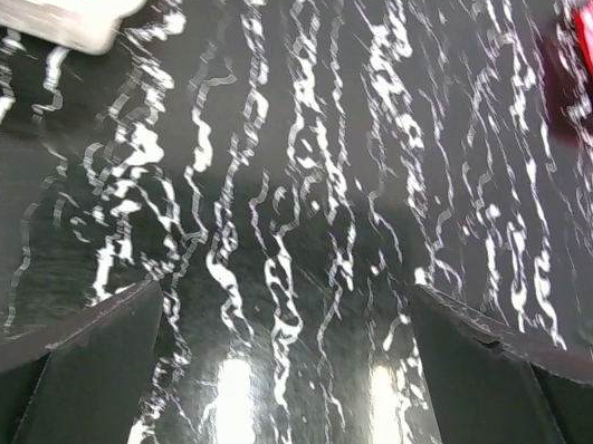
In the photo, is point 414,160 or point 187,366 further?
point 414,160

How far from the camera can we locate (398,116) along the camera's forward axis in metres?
0.525

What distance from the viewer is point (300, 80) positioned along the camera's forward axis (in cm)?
49.2

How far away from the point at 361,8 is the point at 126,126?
1.116ft

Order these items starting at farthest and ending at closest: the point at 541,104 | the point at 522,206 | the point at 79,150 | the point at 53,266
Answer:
the point at 541,104 > the point at 522,206 > the point at 79,150 > the point at 53,266

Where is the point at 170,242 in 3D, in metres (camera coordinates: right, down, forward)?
(-0.112, 0.019, 0.385)

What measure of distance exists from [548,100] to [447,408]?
0.654 meters

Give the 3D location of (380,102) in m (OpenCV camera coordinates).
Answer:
(0.099, -0.142, 0.523)

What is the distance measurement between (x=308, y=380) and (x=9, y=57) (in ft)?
1.298

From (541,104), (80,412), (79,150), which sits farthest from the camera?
(541,104)

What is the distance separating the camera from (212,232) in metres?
0.401

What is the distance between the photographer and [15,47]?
0.393 meters

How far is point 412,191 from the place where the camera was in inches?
19.58

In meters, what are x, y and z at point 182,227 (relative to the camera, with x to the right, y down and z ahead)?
(-0.103, 0.005, 0.393)

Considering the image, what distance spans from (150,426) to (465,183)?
427 millimetres

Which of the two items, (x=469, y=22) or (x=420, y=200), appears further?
(x=469, y=22)

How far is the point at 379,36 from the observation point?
0.558 m

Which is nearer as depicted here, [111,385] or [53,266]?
[111,385]

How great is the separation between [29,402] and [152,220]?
32.4 cm

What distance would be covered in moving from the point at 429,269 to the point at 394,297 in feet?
0.185

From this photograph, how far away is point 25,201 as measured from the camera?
1.163 feet

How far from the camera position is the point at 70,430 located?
0.088 m

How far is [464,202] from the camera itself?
0.518m
